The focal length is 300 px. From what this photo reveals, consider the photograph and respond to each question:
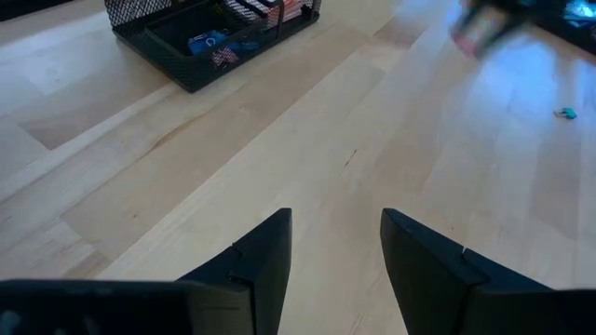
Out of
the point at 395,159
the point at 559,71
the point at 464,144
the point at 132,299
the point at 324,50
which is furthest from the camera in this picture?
the point at 559,71

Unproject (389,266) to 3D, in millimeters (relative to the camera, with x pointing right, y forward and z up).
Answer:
(27, 92, -29)

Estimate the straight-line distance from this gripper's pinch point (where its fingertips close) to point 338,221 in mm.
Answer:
122

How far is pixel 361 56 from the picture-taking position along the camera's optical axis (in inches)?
14.07

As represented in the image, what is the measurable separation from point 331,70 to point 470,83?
19.1 cm

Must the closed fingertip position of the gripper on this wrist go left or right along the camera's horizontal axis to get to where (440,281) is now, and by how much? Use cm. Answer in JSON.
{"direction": "right", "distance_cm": 2.0}

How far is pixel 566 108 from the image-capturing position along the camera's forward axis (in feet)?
1.30

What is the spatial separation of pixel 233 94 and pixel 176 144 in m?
0.07

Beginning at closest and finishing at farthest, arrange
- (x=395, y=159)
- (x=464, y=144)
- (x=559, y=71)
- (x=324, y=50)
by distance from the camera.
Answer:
(x=395, y=159) → (x=464, y=144) → (x=324, y=50) → (x=559, y=71)

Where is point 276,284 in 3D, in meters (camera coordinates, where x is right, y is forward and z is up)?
(-0.007, 0.080, -0.030)

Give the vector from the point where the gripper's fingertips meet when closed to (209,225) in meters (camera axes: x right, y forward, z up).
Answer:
(-0.072, 0.094, -0.018)

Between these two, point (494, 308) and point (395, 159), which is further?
point (395, 159)

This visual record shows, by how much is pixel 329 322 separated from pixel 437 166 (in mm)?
179

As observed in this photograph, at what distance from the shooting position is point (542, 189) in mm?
302

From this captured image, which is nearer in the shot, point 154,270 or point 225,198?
point 154,270

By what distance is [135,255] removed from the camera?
18.3 centimetres

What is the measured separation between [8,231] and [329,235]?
0.20m

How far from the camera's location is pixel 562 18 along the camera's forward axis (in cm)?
51.2

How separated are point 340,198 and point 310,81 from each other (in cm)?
13.6

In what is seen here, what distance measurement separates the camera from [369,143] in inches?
11.07

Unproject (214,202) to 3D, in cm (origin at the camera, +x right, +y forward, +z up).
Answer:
(-6.1, 21.4, -2.2)

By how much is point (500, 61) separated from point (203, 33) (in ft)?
1.35

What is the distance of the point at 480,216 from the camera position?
0.26 m

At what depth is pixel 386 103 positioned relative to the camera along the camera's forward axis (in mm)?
319

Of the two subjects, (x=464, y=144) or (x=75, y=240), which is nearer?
(x=75, y=240)

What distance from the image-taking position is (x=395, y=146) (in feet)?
0.94

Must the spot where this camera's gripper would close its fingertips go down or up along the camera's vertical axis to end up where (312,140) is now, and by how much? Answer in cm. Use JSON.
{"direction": "up", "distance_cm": 4.7}
